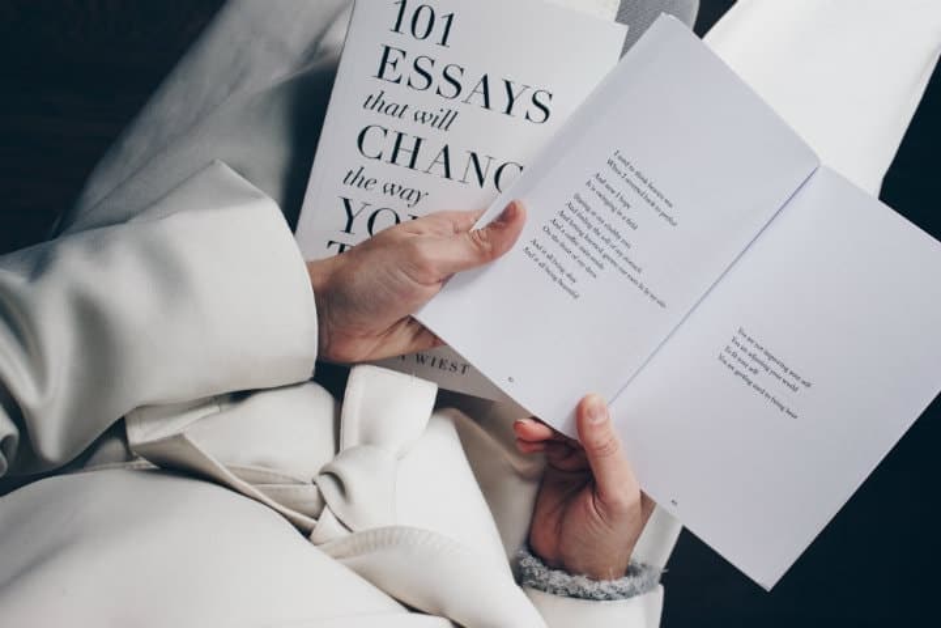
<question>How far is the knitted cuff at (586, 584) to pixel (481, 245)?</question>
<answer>about 0.190 m</answer>
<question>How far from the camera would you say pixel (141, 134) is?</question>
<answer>about 0.814 m</answer>
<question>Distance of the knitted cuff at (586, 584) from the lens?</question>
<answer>about 0.745 m</answer>
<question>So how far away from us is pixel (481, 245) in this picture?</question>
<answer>about 0.696 m</answer>
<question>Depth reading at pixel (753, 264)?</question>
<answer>about 0.685 m</answer>
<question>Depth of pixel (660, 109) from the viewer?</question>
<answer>about 0.678 m</answer>
